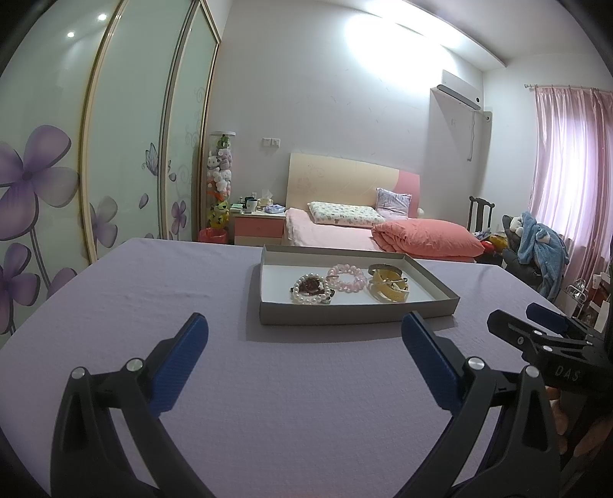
Prompt: Give the depth of the point at (x=472, y=86) relative to the camera.
Response: Roughly 1985 mm

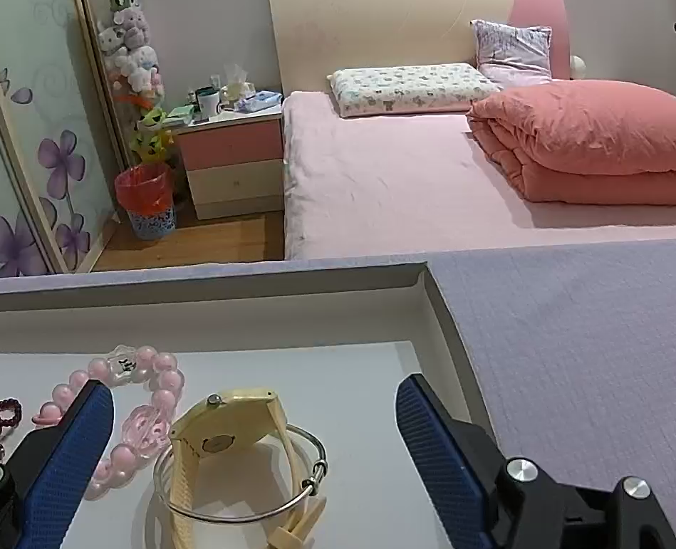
Prompt: Give the depth of the point at (x=579, y=348) relative to the camera.
Response: Roughly 222 mm

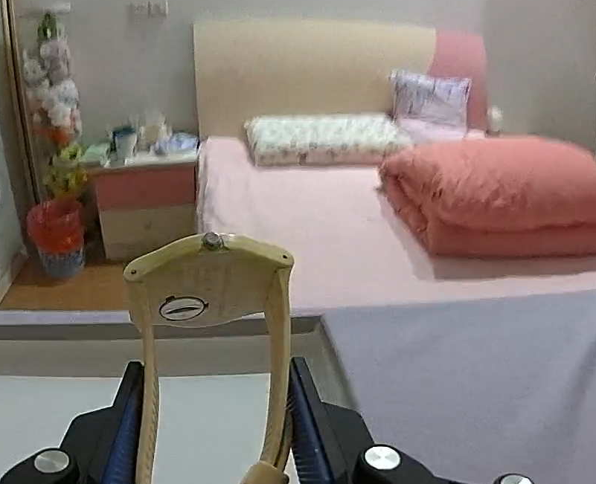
Prompt: Give the depth of the point at (x=562, y=447) relative to the camera.
Response: Roughly 261 mm

